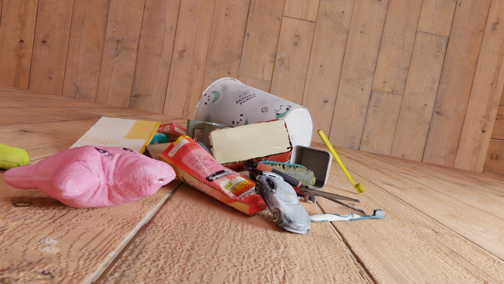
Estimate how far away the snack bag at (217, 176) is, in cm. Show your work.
Edges: (169, 145), (262, 210)
True size ≈ 18.9 cm
Size in pixels = √((262 - 169)² + (210 - 145)²) = 113 px
Focal length ≈ 360 px
Depth = focal length × true size / size in pixels = 360 × 18.9 / 113 = 60.2 cm
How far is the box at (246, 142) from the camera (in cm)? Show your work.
Edges: (211, 153), (290, 140)
True size ≈ 17.0 cm
Size in pixels = √((290 - 211)² + (153 - 140)²) = 80 px
Depth = focal length × true size / size in pixels = 360 × 17.0 / 80 = 76.5 cm
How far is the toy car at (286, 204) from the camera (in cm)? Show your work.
Edges: (265, 175), (301, 233)
True size ≈ 9.9 cm
Size in pixels = √((301 - 265)² + (233 - 175)²) = 68 px
Depth = focal length × true size / size in pixels = 360 × 9.9 / 68 = 52.4 cm
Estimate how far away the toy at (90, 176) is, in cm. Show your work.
Edges: (4, 176), (175, 176)
True size ≈ 21.3 cm
Size in pixels = 175 - 4 = 171 px
Depth = focal length × true size / size in pixels = 360 × 21.3 / 171 = 44.8 cm
